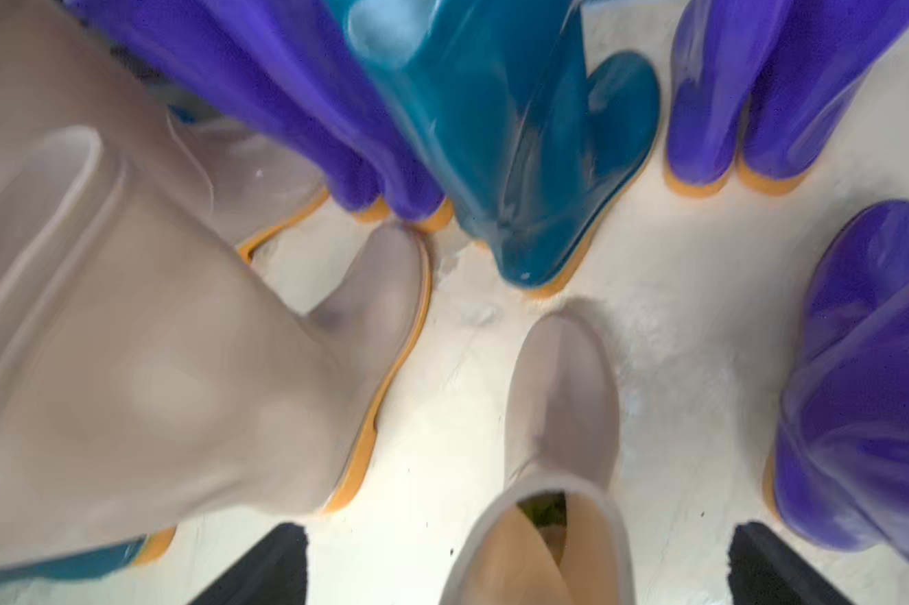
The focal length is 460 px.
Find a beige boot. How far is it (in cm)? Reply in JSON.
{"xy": [108, 390], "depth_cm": 20.3}
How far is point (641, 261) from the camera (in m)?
0.41
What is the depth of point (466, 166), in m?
0.24
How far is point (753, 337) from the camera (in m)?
0.37
